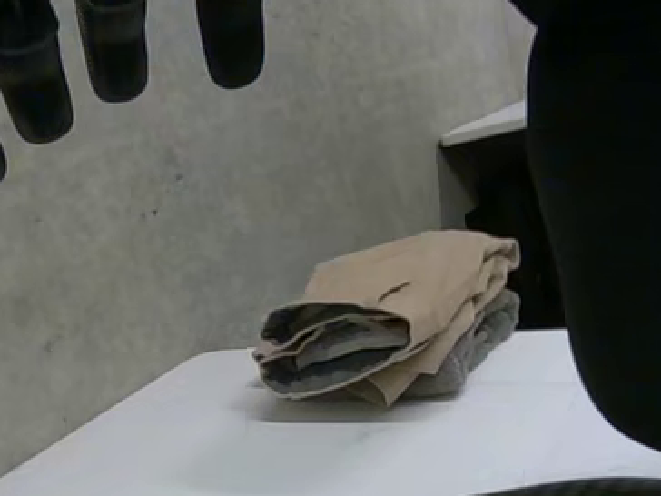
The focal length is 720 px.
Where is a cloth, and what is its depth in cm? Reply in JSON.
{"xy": [382, 313], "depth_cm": 57.6}
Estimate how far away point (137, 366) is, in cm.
93.7
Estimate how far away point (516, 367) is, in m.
0.65
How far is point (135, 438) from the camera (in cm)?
76.1
